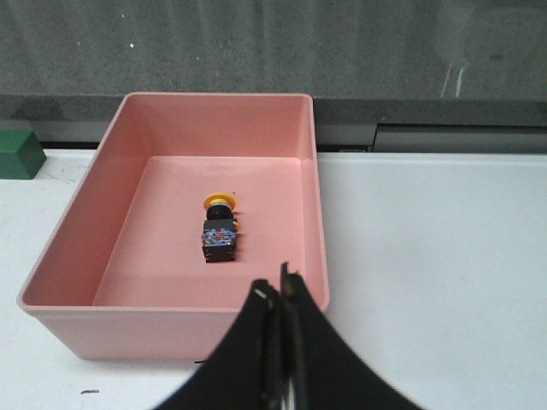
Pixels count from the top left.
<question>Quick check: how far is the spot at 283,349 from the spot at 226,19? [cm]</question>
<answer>73.3 cm</answer>
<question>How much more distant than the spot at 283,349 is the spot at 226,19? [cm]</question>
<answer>64.3 cm</answer>
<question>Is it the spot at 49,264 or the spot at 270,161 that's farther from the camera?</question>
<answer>The spot at 270,161</answer>
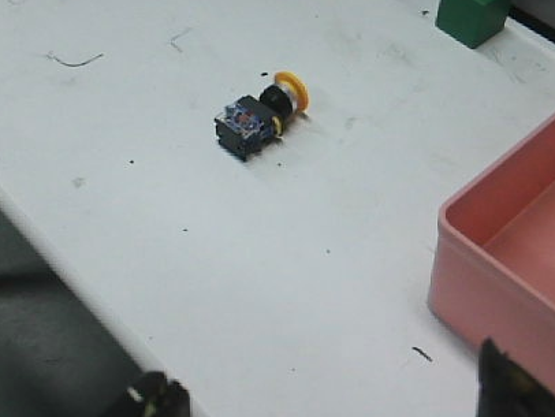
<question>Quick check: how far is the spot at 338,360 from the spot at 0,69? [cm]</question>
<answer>39.1 cm</answer>
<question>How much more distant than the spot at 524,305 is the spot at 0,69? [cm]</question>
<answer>23.9 cm</answer>
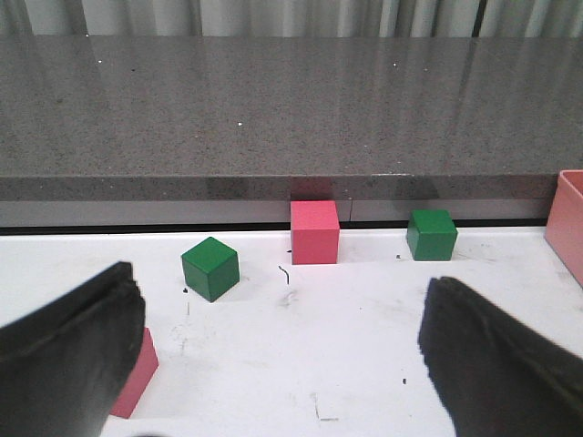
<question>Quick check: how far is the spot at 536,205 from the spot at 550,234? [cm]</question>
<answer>4.5 cm</answer>
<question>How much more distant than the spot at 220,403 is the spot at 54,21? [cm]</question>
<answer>65.6 cm</answer>
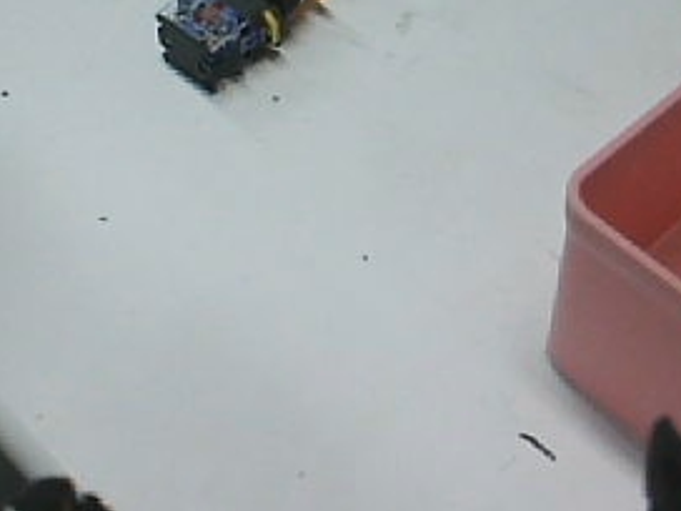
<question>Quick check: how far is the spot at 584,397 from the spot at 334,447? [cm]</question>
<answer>9.7 cm</answer>
